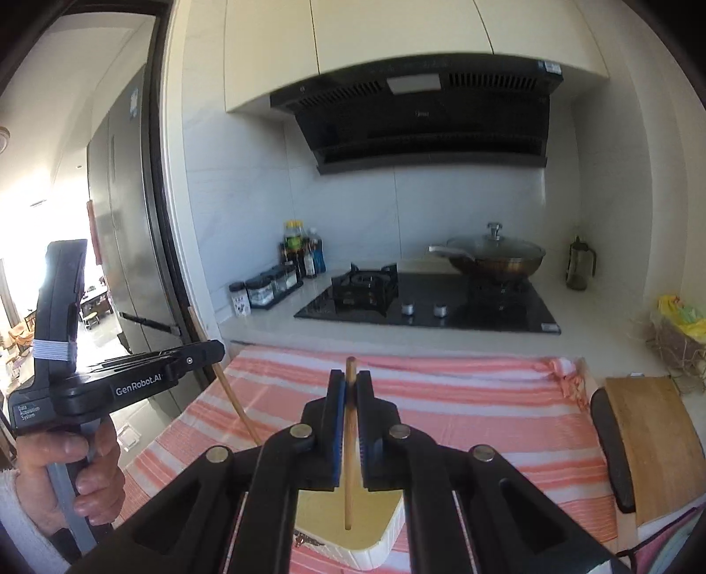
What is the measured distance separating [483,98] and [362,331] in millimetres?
805

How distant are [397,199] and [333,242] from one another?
343 millimetres

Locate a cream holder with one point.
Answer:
(353, 537)

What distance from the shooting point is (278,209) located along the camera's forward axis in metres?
1.069

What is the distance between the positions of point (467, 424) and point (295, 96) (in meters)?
0.942

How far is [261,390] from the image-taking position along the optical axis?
1.886ft

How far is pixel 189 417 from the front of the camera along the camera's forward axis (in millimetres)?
494

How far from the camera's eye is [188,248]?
67.7 cm

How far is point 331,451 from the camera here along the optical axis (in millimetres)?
76

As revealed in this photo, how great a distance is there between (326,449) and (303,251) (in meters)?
1.086

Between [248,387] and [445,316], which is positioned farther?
[445,316]

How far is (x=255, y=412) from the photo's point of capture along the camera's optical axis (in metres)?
0.507

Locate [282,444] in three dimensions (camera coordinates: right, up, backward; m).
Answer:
(-0.020, -0.041, -0.071)

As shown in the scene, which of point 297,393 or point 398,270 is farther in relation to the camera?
point 398,270

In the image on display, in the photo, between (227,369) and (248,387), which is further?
(227,369)

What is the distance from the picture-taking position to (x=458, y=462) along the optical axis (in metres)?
0.067

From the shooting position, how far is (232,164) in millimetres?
796

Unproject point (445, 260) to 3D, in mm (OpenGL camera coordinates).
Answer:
(389, 178, -1029)
